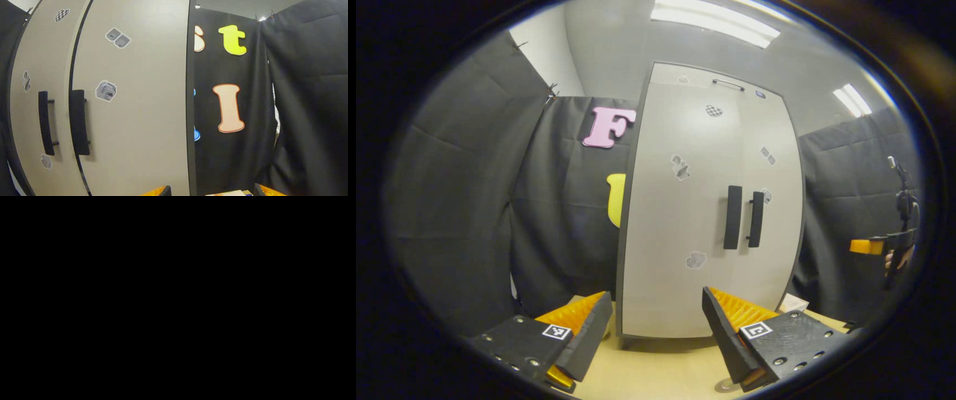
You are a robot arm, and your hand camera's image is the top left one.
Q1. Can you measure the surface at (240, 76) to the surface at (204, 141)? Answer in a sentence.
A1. The surface at (204, 141) lies at a distance from the surface at (240, 76) of about 19.5 inches.

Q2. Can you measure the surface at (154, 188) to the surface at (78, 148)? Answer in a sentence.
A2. The surface at (78, 148) lies at a distance from the surface at (154, 188) of about 7.6 inches.

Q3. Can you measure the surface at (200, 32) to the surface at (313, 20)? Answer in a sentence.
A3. The surface at (313, 20) lies at a distance from the surface at (200, 32) of about 26.2 inches.

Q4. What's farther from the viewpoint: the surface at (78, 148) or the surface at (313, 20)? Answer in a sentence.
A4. Between the surface at (78, 148) and the surface at (313, 20), the more distant from the lens is the surface at (313, 20).

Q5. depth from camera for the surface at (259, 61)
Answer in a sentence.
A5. The distance from the camera to the surface at (259, 61) is 38.9 inches.

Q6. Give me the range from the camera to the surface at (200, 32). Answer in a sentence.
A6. Measured from the camera, the surface at (200, 32) is 38.6 inches away.

